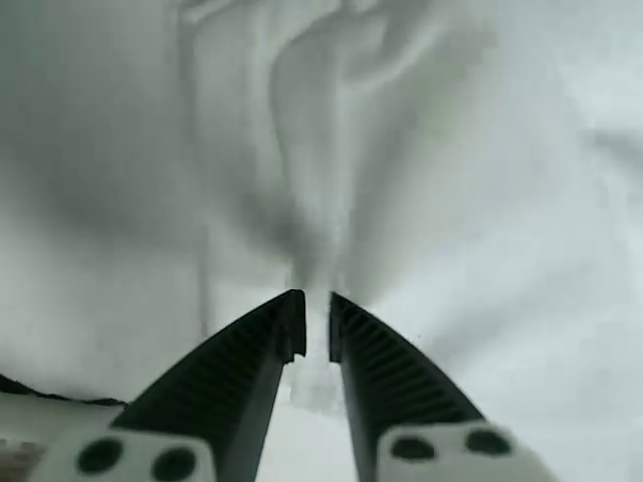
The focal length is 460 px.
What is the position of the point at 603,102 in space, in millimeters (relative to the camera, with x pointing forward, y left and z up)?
(112, -71, 33)

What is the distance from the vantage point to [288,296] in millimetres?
128

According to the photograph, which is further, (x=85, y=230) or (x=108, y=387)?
(x=108, y=387)

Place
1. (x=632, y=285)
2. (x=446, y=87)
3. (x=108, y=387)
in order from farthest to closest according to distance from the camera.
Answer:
(x=108, y=387)
(x=632, y=285)
(x=446, y=87)

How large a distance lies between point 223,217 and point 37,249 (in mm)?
59

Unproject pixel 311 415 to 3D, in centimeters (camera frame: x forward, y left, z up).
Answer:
(16.7, 0.2, -6.6)

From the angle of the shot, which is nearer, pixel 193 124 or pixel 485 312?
pixel 193 124

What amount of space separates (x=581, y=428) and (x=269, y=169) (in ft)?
0.476

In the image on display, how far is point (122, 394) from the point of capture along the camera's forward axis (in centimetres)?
16.7

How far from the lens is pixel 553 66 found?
0.358ft

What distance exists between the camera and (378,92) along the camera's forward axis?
0.116 metres

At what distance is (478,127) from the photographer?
0.117m

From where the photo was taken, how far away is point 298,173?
126mm

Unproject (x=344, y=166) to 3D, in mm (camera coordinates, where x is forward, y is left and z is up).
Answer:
(125, -8, 19)

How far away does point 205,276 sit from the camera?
0.467ft

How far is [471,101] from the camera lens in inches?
4.49

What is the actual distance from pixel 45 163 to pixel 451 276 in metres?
0.121

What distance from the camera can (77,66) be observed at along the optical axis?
11.5 centimetres

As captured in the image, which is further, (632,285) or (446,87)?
(632,285)

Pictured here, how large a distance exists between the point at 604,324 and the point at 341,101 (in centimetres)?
10.8

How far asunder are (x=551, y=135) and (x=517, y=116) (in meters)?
0.010

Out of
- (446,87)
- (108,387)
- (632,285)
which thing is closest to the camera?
(446,87)

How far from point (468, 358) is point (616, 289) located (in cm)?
4.9
